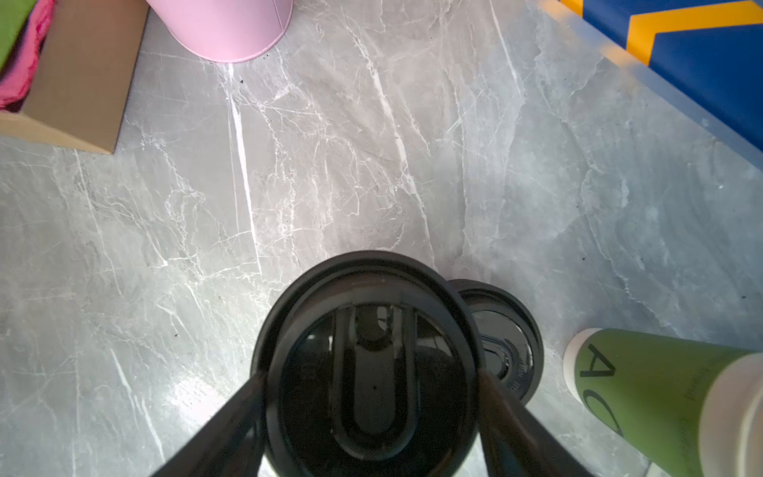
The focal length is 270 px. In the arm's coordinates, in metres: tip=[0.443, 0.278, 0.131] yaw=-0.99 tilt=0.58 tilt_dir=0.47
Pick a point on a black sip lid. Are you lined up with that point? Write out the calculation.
Black sip lid: pixel (368, 363)
Going straight down, the gripper lands at: (369, 383)
Gap right in the picture: about -0.001 m
Gap up in the picture: about 0.011 m
Picture right, in the arm's axes = (cos(yaw), sin(yaw)) = (cos(-0.99), sin(-0.99)) = (0.549, -0.836)
Picture up, in the arm's axes = (-sin(yaw), cos(yaw)) = (0.836, 0.549)
Move = gap right * picture right + gap up * picture up = -0.001 * (0.549, -0.836) + 0.011 * (0.836, 0.549) = (0.009, 0.007) m
Goal = tip + move = (0.443, 0.278) + (0.009, 0.007) = (0.452, 0.285) m
Length of the move = sqrt(0.009^2 + 0.007^2) = 0.011 m
Lined up (within 0.02 m)? 0.011 < 0.02, so yes
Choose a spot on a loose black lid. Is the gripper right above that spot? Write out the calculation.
Loose black lid: pixel (504, 343)
Going straight down, the gripper lands at: (369, 383)
Gap right in the picture: about 0.092 m
Gap up in the picture: about -0.008 m (measured parallel to the ground, though from here the point appears above the landing spot)
Picture right, in the arm's axes = (cos(yaw), sin(yaw)) = (cos(-0.99), sin(-0.99)) = (0.549, -0.836)
Picture up, in the arm's axes = (-sin(yaw), cos(yaw)) = (0.836, 0.549)
Move = gap right * picture right + gap up * picture up = 0.092 * (0.549, -0.836) + (-0.008) * (0.836, 0.549) = (0.044, -0.081) m
Goal = tip + move = (0.443, 0.278) + (0.044, -0.081) = (0.487, 0.197) m
Length of the move = sqrt(0.044^2 + (-0.081)^2) = 0.092 m
Lined up (within 0.02 m)? 0.092 >= 0.02, so no
